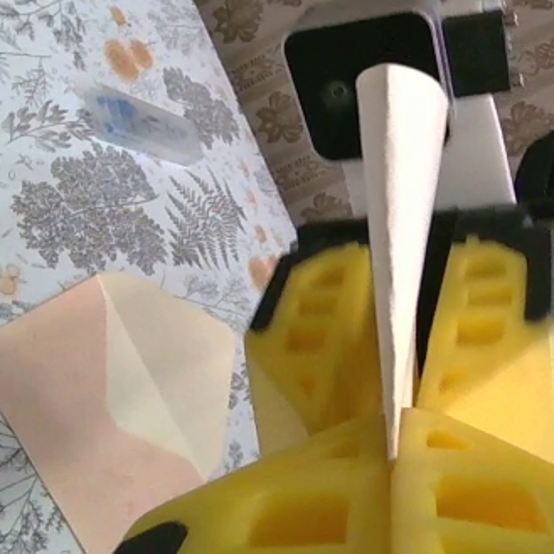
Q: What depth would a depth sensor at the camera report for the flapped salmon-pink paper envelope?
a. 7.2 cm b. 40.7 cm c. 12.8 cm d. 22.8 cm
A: b
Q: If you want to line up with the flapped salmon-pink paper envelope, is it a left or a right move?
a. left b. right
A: a
